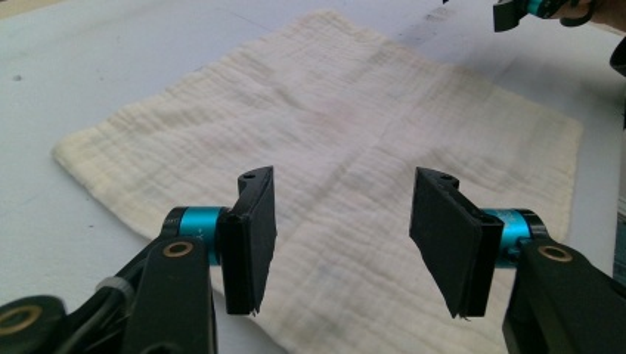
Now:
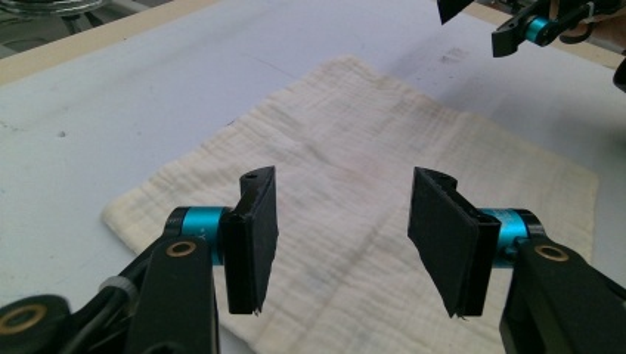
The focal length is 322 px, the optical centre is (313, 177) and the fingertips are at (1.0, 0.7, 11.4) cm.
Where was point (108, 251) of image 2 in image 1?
[57, 186]
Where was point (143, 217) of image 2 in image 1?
[97, 155]
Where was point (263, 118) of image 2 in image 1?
[233, 65]
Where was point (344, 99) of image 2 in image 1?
[320, 50]
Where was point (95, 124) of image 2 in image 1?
[54, 69]
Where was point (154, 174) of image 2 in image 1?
[112, 115]
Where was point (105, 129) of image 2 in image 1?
[65, 73]
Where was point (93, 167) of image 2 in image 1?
[48, 108]
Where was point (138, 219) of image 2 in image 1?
[91, 156]
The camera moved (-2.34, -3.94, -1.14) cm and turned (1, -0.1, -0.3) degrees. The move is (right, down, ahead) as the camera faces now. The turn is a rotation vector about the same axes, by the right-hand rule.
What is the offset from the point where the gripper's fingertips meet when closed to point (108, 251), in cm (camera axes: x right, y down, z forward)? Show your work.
Match in image 1: (57, 186)
Lens distortion: small
Without the rotation = (57, 186) rotated by (-1, 0.1, 0.3) degrees = (58, 190)
Disparity in y = 190 − 251 = -61 px
Pixels from centre = 190 − 177 = 13 px
Depth = (focal length × move down − pixels from centre × move ahead) / disparity = (322 × (-3.94) − 13 × (-1.14)) / (-61) = (-1268.68 − (-14.82)) / (-61) = -1253.86 / (-61) = 20.6 cm
Right of the camera = (x − centre x) × depth / focal length = (108 − 313) × 20.6 / 322 = -13.1 cm
Down from the camera = (y − centre y) × depth / focal length = (251 − 177) × 20.6 / 322 = 4.7 cm
Offset = (right, down, depth) − fingertips = (-13.1, 4.7, 20.6) − (1.0, 0.7, 11.4) = (-14.1, 4.0, 9.2) cm
Between the fingers? no
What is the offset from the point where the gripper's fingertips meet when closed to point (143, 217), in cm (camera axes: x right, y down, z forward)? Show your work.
Match in image 1: (97, 155)
Lens distortion: small
Without the rotation = (97, 155) rotated by (-1, 0.1, 0.3) degrees = (98, 160)
Disparity in y = 160 − 217 = -57 px
Pixels from centre = 160 − 177 = -17 px
Depth = (focal length × move down − pixels from centre × move ahead) / disparity = (322 × (-3.94) − (-17) × (-1.14)) / (-57) = (-1268.68 − 19.38) / (-57) = -1288.06 / (-57) = 22.6 cm
Right of the camera = (x − centre x) × depth / focal length = (143 − 313) × 22.6 / 322 = -11.9 cm
Down from the camera = (y − centre y) × depth / focal length = (217 − 177) × 22.6 / 322 = 2.8 cm
Offset = (right, down, depth) − fingertips = (-11.9, 2.8, 22.6) − (1.0, 0.7, 11.4) = (-12.9, 2.1, 11.2) cm
Between the fingers? no
